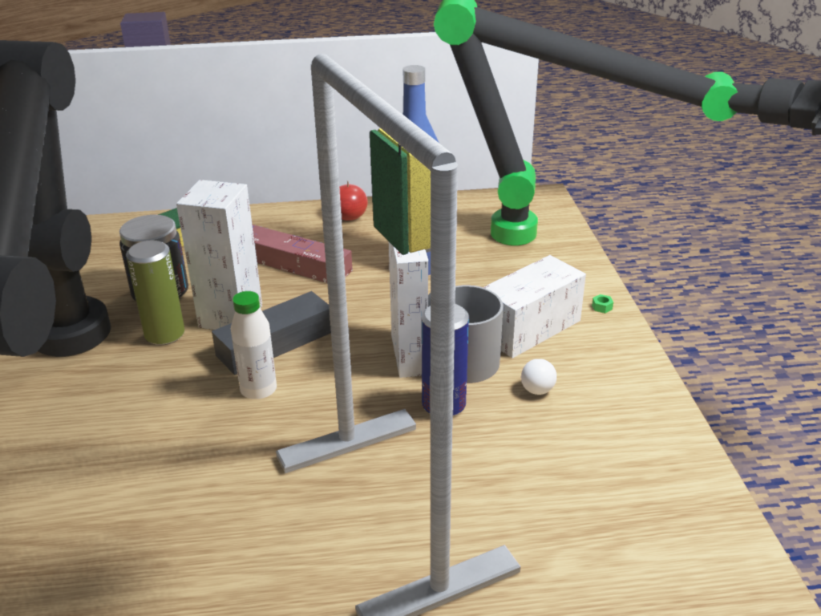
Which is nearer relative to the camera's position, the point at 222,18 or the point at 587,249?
the point at 587,249

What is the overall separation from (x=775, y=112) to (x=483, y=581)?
83.1 centimetres

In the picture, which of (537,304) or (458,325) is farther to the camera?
(537,304)

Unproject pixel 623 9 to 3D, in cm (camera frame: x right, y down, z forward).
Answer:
(114.9, -161.2, 473.5)

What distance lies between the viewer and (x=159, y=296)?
3.668 feet

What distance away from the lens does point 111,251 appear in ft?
4.49

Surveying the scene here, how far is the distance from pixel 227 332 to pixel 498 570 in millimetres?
477

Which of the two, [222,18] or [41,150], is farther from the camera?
[222,18]

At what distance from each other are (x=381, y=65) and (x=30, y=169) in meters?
0.94

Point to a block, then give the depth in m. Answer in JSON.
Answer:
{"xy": [285, 327], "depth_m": 1.125}

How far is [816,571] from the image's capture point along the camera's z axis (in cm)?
164.0

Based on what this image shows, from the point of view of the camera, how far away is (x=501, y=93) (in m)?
1.72

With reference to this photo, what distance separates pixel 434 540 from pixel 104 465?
414mm

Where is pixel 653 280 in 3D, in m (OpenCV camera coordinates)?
(0.689, -0.078, 2.483)

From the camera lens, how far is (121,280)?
1.30 meters

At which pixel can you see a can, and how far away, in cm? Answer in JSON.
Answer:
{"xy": [155, 292], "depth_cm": 111.3}

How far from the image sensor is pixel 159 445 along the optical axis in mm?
1003

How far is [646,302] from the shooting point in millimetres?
2389

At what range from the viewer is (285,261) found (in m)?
1.30
